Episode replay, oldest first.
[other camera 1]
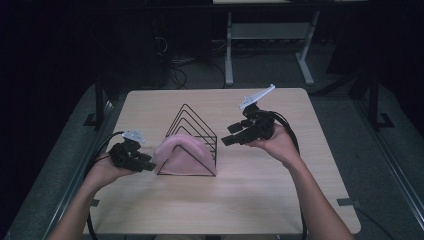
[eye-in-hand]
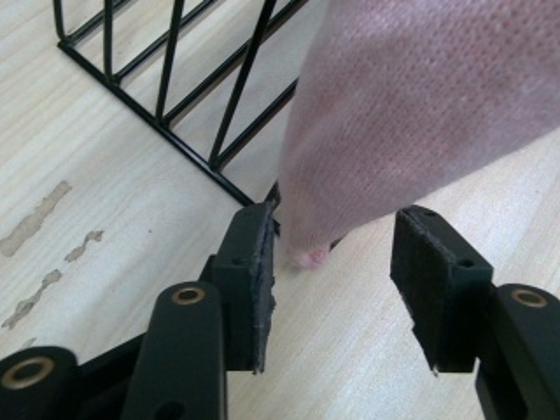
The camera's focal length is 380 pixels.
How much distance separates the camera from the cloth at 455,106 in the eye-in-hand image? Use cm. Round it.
roughly 6 cm
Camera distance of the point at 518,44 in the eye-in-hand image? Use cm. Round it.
roughly 5 cm
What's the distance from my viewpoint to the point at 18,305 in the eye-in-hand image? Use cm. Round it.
roughly 16 cm
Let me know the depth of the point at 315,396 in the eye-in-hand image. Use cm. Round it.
roughly 16 cm
